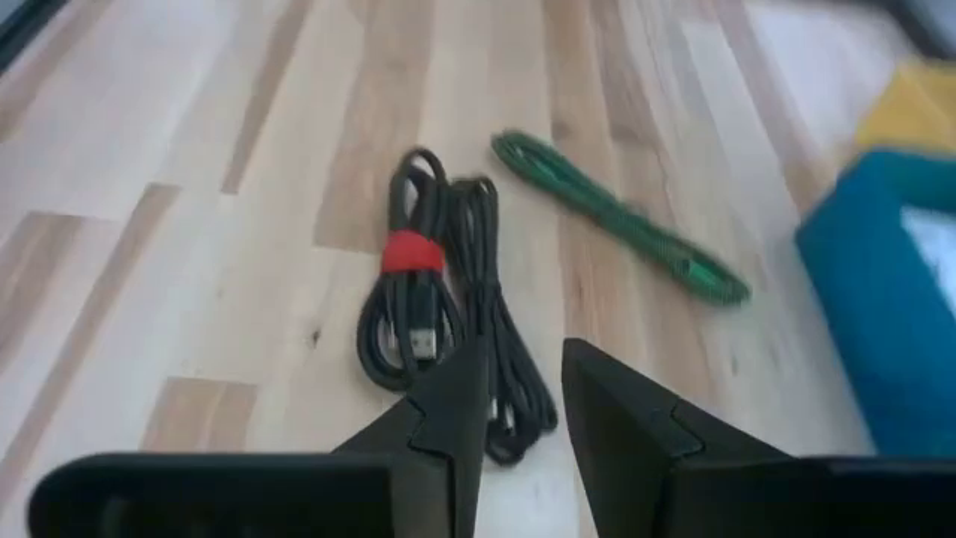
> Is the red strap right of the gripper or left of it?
left
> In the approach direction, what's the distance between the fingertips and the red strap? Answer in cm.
11.8
